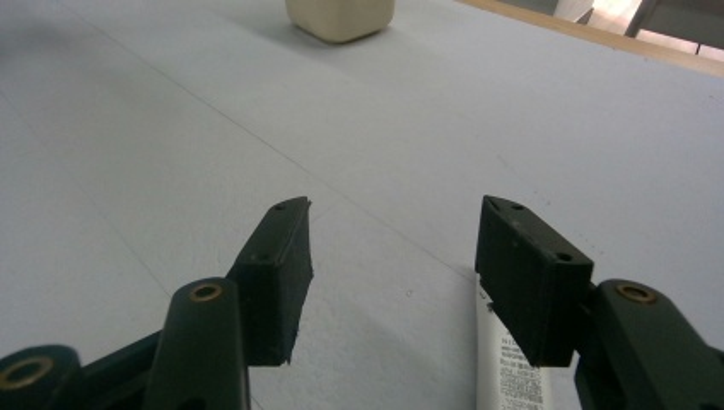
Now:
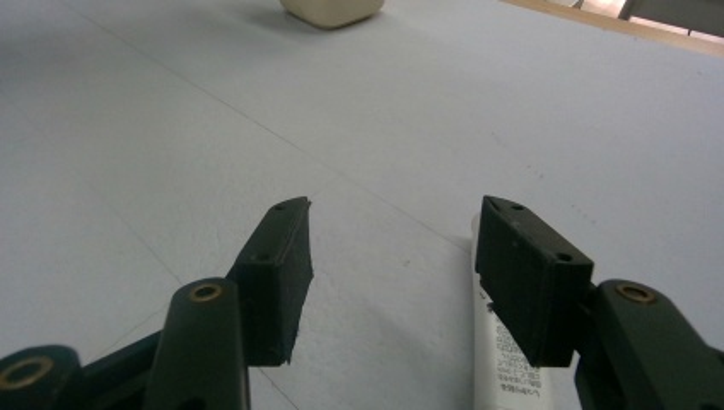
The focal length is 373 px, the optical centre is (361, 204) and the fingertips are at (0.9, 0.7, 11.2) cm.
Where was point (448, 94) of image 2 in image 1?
[454, 114]
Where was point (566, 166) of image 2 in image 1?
[573, 191]
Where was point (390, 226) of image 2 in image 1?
[393, 252]
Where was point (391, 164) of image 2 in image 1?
[395, 187]
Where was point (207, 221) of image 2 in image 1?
[207, 242]
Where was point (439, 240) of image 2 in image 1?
[443, 269]
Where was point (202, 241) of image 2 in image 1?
[201, 263]
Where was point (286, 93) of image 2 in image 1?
[291, 109]
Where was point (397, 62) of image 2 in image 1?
[403, 79]
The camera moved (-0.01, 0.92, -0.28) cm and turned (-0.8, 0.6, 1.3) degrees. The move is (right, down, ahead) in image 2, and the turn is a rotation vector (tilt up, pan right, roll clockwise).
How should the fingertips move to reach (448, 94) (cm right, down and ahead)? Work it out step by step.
Same point in image 1: (454, 114)
Lens distortion: small
Without the rotation = (454, 114) rotated by (0.8, -0.6, -1.3) degrees = (448, 107)
Shift in y = 107 - 94 = 13 px
Pixels from centre = 107 - 204 = -97 px
Depth = (focal length * move down - pixels from centre * move ahead) / shift = (373 * 0.92 - (-97) * (-0.28)) / 13 = (343.16 - 27.16) / 13 = 316 / 13 = 24.3 cm
Right of the camera = (x - centre x) * depth / focal length = (448 - 361) * 24.3 / 373 = 5.7 cm
Down from the camera = (y - centre y) * depth / focal length = (94 - 204) * 24.3 / 373 = -7.2 cm
Offset = (right, down, depth) - fingertips = (5.7, -7.2, 24.3) - (0.9, 0.7, 11.2) = (4.8, -7.9, 13.1) cm
Between the fingers? no
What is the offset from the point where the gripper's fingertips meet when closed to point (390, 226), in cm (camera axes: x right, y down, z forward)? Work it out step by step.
Same point in image 1: (393, 252)
Lens distortion: small
Without the rotation = (393, 252) rotated by (0.8, -0.6, -1.3) degrees = (390, 246)
Shift in y = 246 - 226 = 20 px
Pixels from centre = 246 - 204 = 42 px
Depth = (focal length * move down - pixels from centre * move ahead) / shift = (373 * 0.92 - 42 * (-0.28)) / 20 = (343.16 - (-11.76)) / 20 = 354.92 / 20 = 17.7 cm
Right of the camera = (x - centre x) * depth / focal length = (390 - 361) * 17.7 / 373 = 1.4 cm
Down from the camera = (y - centre y) * depth / focal length = (226 - 204) * 17.7 / 373 = 1.0 cm
Offset = (right, down, depth) - fingertips = (1.4, 1.0, 17.7) - (0.9, 0.7, 11.2) = (0.5, 0.3, 6.5) cm
Between the fingers? no
